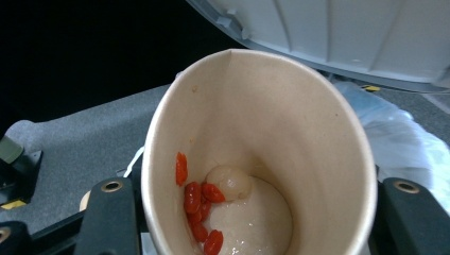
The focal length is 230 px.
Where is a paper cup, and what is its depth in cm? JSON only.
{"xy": [252, 114], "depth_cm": 13.3}
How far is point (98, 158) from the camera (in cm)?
121.1
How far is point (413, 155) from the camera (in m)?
0.157
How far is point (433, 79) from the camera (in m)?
0.146
